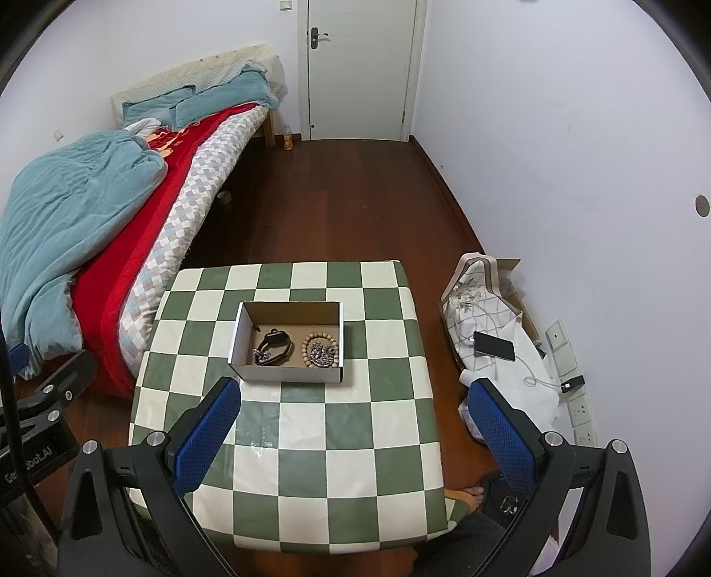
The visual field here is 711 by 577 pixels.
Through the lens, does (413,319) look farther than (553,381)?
No

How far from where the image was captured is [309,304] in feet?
1.554

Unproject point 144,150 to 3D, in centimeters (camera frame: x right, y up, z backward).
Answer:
(-97.2, 70.4, -84.3)

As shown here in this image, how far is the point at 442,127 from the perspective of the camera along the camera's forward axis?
1.473 m

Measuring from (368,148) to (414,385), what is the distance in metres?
2.094

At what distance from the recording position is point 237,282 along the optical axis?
578mm

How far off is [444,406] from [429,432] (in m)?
0.519

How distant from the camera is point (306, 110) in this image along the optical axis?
1.834m

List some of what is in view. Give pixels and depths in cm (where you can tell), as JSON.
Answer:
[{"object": "bead bracelet", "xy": [318, 344]}, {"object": "dark strap", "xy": [276, 344], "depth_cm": 49.3}]

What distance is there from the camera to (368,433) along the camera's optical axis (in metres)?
0.410

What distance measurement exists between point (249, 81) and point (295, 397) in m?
2.084

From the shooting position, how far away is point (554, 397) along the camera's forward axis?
2.005 feet

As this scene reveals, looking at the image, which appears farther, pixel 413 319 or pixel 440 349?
pixel 440 349

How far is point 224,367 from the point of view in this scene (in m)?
0.461

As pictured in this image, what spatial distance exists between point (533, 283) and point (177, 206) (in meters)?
1.277

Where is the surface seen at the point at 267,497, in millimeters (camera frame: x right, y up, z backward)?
(-135, -308, -335)

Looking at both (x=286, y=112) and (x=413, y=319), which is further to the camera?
(x=286, y=112)

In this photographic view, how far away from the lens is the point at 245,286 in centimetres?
57.2
